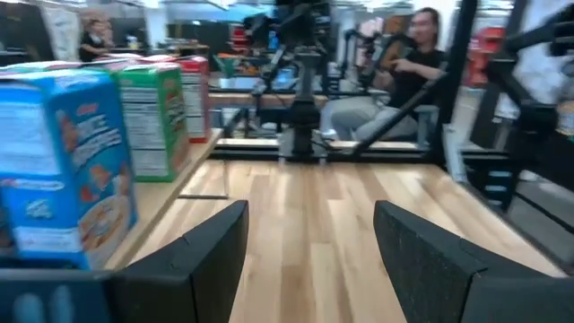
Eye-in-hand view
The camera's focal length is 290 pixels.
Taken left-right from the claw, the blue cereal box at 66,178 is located 139mm left.
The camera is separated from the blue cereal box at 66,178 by 167mm.
